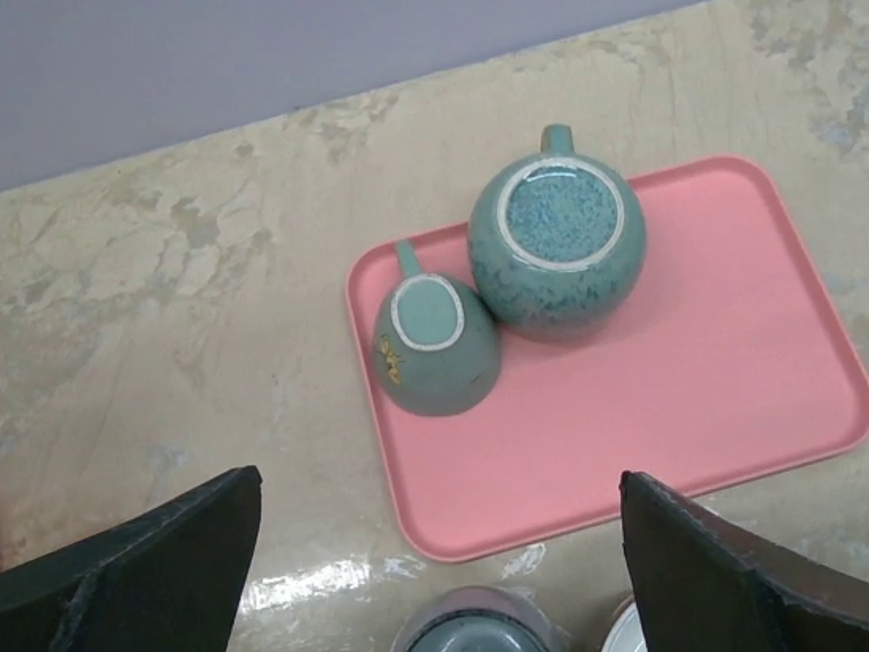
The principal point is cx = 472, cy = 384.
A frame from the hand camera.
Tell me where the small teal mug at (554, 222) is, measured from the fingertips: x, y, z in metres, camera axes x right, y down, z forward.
(0.054, -0.115, 0.197)
